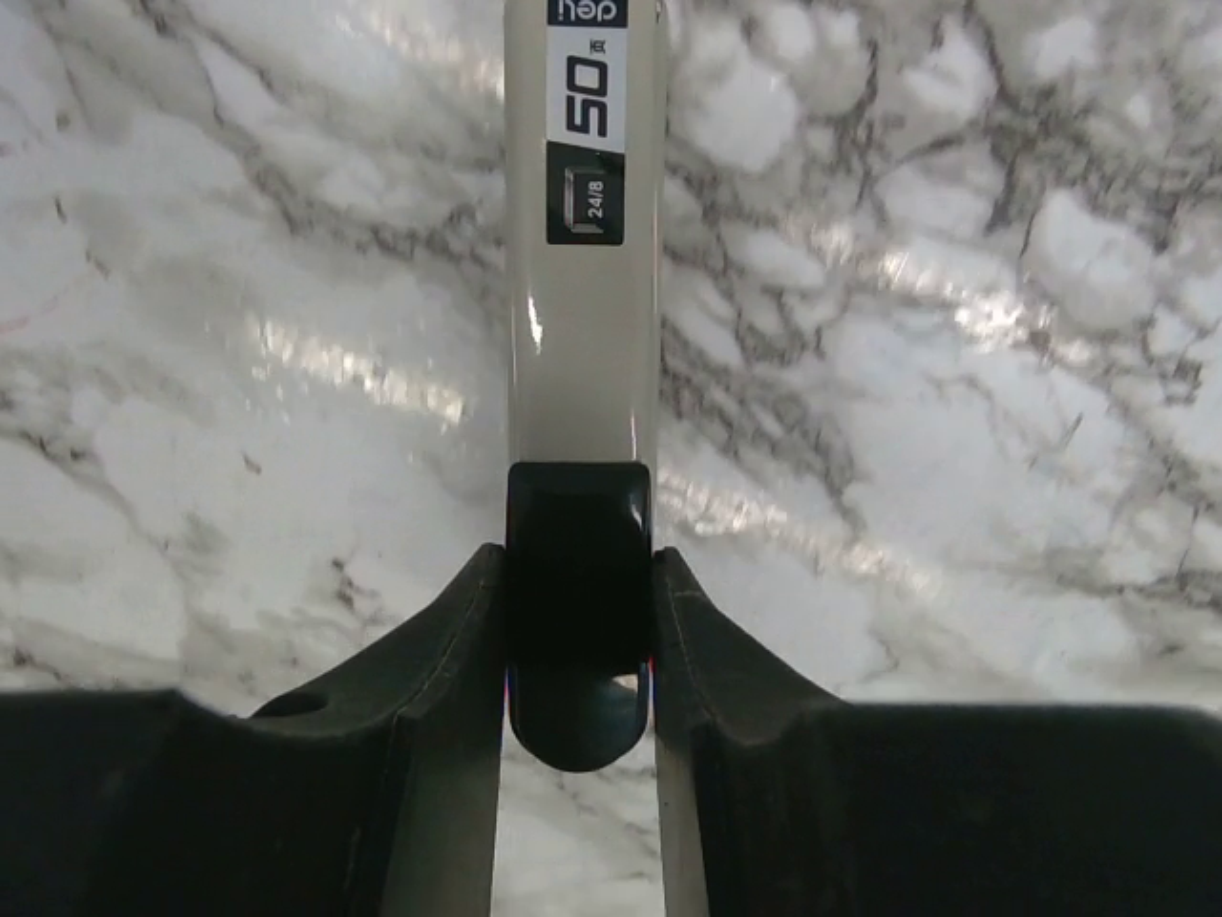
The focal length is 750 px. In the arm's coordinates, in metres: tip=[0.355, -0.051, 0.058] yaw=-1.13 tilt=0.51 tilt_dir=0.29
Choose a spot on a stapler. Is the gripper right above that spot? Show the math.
Stapler: pixel (585, 249)
Going straight down, the gripper lands at: (584, 561)
Error right in the picture ≈ 0.002 m
Error up in the picture ≈ 0.060 m
Picture right, in the arm's axes = (cos(yaw), sin(yaw)) = (cos(-1.13), sin(-1.13)) = (0.427, -0.904)
Picture up, in the arm's axes = (-sin(yaw), cos(yaw)) = (0.904, 0.427)
Move = error right × picture right + error up × picture up = 0.002 × (0.427, -0.904) + 0.060 × (0.904, 0.427) = (0.055, 0.024) m
Goal = tip + move = (0.355, -0.051) + (0.055, 0.024) = (0.410, -0.027) m
Distance to move = √(0.055² + 0.024²) = 0.060 m
Lined up (within 0.02 m)? 0.060 ≥ 0.02, so no
